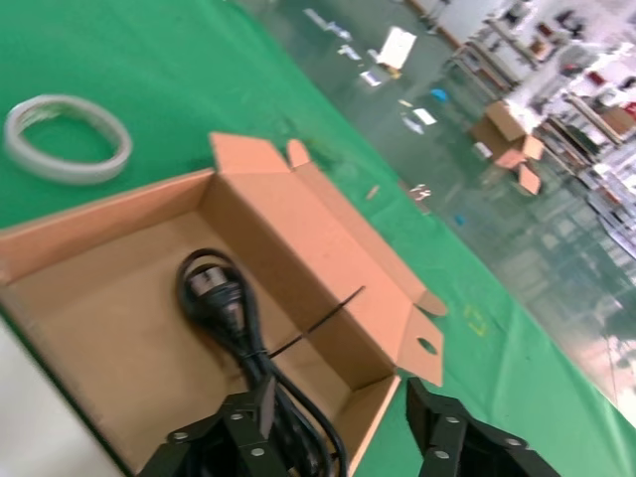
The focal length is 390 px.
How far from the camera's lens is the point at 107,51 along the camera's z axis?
1.453 ft

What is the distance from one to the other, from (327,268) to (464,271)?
33.8 centimetres

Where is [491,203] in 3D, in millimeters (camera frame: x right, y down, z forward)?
(1562, -345, 3541)

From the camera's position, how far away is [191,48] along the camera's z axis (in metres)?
0.55

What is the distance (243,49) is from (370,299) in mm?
487

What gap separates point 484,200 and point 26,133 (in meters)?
3.62

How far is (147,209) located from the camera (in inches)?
12.06

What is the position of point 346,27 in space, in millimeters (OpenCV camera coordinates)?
(271, -2216, 4011)

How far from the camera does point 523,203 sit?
13.273 feet

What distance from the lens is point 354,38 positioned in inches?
155.19

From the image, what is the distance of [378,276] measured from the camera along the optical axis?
0.46 m

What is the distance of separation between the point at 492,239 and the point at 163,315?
10.431 ft

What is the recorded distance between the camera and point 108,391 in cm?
24.2

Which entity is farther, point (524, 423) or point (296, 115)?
point (296, 115)

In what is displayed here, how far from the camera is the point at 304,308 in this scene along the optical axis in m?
0.35

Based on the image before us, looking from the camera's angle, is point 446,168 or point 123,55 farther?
point 446,168

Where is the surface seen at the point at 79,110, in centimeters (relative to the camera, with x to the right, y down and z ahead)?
(-22.3, -12.0, 35.6)

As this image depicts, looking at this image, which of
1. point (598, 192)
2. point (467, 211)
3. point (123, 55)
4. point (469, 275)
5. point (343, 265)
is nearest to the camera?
point (343, 265)

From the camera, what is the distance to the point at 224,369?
0.964 feet

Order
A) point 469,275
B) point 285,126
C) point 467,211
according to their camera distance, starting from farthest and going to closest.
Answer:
1. point 467,211
2. point 469,275
3. point 285,126

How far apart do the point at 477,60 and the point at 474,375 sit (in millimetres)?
6501

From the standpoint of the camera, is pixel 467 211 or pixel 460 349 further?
pixel 467 211

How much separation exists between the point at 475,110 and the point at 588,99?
6.096ft
